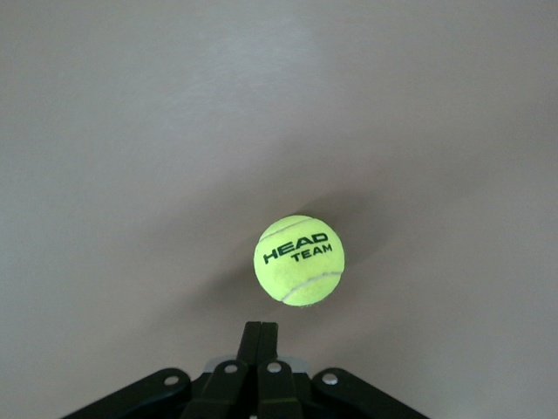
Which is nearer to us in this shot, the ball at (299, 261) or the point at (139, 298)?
the ball at (299, 261)
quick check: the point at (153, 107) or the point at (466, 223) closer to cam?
the point at (153, 107)
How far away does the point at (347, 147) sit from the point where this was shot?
about 26.2 cm
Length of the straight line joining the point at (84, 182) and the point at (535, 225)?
about 37.1 cm
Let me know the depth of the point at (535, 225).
about 28.8 cm
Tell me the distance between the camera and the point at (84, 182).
about 25.3 cm
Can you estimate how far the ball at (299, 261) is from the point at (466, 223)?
about 15.8 cm
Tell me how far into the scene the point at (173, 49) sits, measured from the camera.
about 23.7 cm
